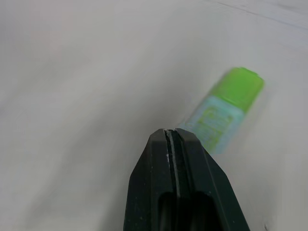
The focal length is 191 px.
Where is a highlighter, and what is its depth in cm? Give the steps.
Pixel: (223, 108)
Edges: (209, 92), (242, 121)
Apparent size = √((242 − 209)² + (121 − 92)²) = 44 px
Physical size ≈ 2.9 cm
Distance = focal length × physical size / apparent size = 191 × 2.9 / 44 = 12.6 cm
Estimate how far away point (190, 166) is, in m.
0.062
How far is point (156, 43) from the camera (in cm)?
15.6
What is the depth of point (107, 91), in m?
0.128
